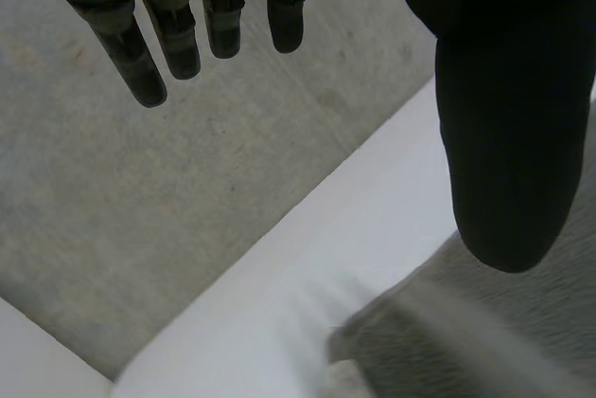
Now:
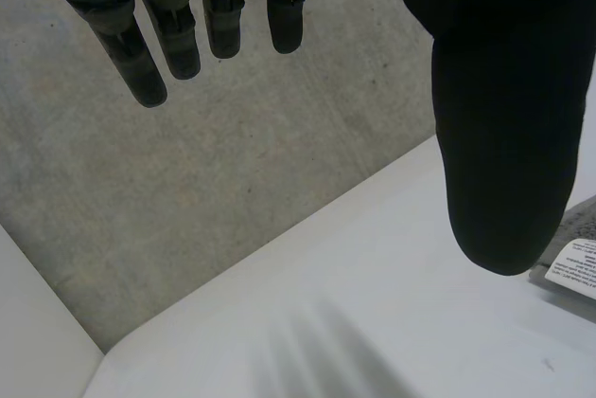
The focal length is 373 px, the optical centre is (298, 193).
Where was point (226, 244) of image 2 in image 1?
[218, 248]
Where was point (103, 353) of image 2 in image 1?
[112, 382]
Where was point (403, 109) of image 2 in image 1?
[375, 77]
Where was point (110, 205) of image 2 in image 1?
[87, 230]
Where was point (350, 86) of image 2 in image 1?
[318, 62]
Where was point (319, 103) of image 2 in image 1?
[288, 85]
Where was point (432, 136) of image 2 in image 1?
[409, 101]
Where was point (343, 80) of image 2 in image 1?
[310, 56]
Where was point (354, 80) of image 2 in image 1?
[320, 54]
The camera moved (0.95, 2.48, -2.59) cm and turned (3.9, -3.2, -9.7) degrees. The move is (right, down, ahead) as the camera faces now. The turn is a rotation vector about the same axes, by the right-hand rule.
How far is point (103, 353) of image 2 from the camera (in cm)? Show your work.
Same point in image 1: (112, 382)
Lens distortion: small
With the camera's turn undone = (112, 382) rotated by (-3.9, 3.2, 9.7) degrees = (100, 376)
Shift in y = 376 − 353 = 23 px
Pixels from centre = 376 − 193 = 183 px
Depth = (focal length × move down − pixels from centre × move ahead) ÷ shift = (373 × 2.48 − 183 × (-2.59)) ÷ 23 = (925.04 − (-473.97)) ÷ 23 = 1399.01 ÷ 23 = 60.8 cm
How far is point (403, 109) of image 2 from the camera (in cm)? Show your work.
Same point in image 1: (375, 77)
Lens distortion: small
With the camera's turn undone = (375, 77) rotated by (-3.9, 3.2, 9.7) degrees = (412, 119)
Shift in y = 119 − 109 = 10 px
Pixels from centre = 119 − 193 = -74 px
Depth = (focal length × move down − pixels from centre × move ahead) ÷ shift = (373 × 2.48 − (-74) × (-2.59)) ÷ 10 = (925.04 − 191.66) ÷ 10 = 733.38 ÷ 10 = 73.3 cm
